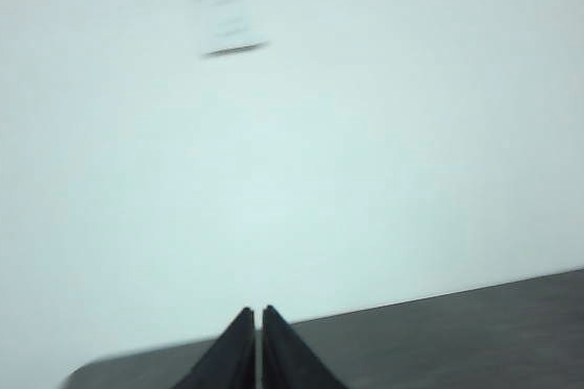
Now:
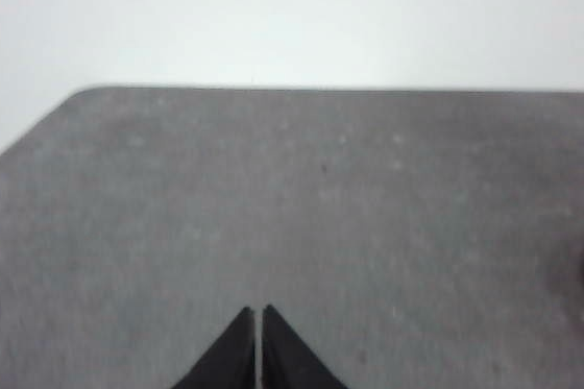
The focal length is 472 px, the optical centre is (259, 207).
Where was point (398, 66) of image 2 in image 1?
[338, 299]
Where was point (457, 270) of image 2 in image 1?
out of view
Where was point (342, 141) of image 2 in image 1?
out of view
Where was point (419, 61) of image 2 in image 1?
[354, 292]
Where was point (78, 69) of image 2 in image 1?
[61, 360]
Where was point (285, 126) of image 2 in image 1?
out of view
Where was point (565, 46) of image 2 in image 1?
[467, 257]
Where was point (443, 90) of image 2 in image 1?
[381, 310]
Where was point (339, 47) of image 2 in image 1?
[286, 295]
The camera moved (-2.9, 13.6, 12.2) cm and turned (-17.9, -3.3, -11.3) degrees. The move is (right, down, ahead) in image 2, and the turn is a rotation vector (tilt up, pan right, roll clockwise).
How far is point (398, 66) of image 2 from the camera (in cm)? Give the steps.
Match in image 1: (338, 299)
Lens distortion: small
Without the rotation = (338, 299) rotated by (17.9, 3.3, 11.3) degrees = (360, 168)
Parallax in y = 168 − 66 = 102 px
Pixels from centre = 168 − 207 = -39 px
Depth = (focal length × move down − pixels from centre × move ahead) / parallax = (472 × 13.6 − (-39) × 12.2) / 102 = (6419.2 − (-475.8)) / 102 = 6895 / 102 = 67.6 cm
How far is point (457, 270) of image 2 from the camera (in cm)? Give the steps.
Match in image 1: out of view, so can't triangulate
Depth by eye ≈ 33.9 cm
